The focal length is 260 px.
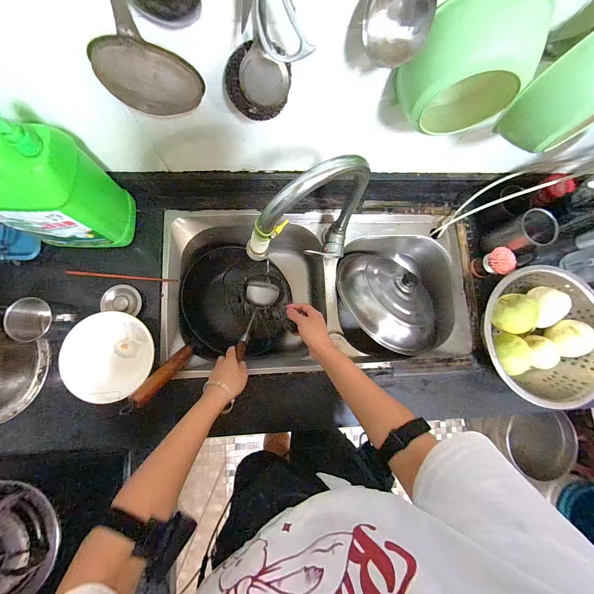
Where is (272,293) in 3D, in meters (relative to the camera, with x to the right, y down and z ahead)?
(-0.074, -0.010, 0.781)

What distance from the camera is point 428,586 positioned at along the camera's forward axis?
0.625 ft

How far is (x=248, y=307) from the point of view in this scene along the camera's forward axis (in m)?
0.737

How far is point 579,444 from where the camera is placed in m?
1.078

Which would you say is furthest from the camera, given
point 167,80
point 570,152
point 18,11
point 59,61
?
point 570,152

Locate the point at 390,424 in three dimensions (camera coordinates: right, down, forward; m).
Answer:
(0.143, 0.196, 0.403)

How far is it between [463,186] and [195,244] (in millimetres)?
691

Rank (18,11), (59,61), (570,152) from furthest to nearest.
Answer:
1. (570,152)
2. (59,61)
3. (18,11)

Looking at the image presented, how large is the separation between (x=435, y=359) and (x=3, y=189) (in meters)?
0.863

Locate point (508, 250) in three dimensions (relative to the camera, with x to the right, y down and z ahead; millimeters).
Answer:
(473, -104, 587)

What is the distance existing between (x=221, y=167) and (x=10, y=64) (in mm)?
337

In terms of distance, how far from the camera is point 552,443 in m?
1.121

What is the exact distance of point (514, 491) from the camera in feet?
0.806

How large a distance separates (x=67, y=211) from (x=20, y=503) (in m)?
0.545

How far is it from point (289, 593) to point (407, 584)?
11.3 centimetres

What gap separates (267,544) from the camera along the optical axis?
0.968ft

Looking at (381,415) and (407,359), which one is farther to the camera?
(407,359)

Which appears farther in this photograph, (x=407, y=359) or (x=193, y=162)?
(x=407, y=359)

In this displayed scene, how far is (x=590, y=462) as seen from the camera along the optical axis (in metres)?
1.055

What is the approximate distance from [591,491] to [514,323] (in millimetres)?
1100

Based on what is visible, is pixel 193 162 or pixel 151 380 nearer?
pixel 151 380

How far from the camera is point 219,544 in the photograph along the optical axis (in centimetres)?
40.6

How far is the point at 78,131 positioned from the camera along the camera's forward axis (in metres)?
0.518
